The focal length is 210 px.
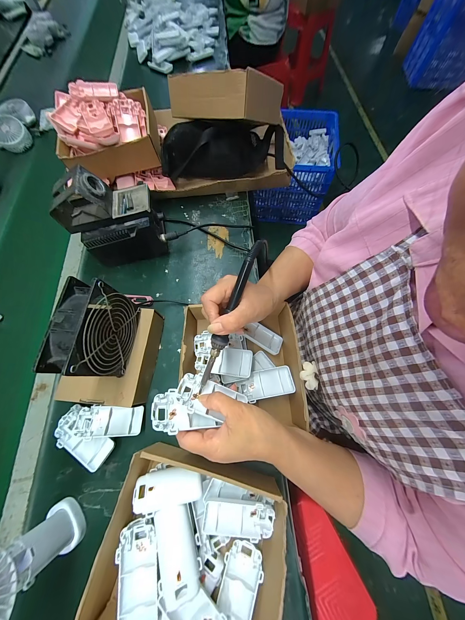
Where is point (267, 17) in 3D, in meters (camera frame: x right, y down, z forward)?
(0.177, -1.461, 1.025)

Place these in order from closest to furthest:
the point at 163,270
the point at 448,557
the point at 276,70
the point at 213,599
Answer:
the point at 448,557, the point at 213,599, the point at 163,270, the point at 276,70

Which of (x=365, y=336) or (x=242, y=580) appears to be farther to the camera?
(x=242, y=580)

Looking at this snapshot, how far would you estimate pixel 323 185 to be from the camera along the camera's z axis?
111.6cm

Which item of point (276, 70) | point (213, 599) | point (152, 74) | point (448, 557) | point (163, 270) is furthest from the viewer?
point (276, 70)

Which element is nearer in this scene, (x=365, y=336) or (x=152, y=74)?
(x=365, y=336)

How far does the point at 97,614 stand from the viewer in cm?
24.8

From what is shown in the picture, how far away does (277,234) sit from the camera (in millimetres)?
1439

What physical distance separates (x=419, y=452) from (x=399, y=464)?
0.03 metres

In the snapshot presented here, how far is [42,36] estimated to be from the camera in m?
0.92

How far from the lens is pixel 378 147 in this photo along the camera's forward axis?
162.7cm

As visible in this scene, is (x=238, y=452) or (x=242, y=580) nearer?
(x=238, y=452)

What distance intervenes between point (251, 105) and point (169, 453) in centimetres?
63.5

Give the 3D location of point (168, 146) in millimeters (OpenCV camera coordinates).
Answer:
(-143, -367, 460)

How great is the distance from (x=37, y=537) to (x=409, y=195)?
1.880ft

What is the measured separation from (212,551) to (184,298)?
1.283ft

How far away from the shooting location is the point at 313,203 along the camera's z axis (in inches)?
48.15

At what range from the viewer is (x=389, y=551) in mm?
231

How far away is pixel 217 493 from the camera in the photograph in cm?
28.8

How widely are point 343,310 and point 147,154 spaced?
1.787 feet

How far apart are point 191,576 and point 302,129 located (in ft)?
5.67

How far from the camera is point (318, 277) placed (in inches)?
11.40

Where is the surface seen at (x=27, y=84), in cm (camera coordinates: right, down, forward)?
(-93.0, -102.3, 93.2)
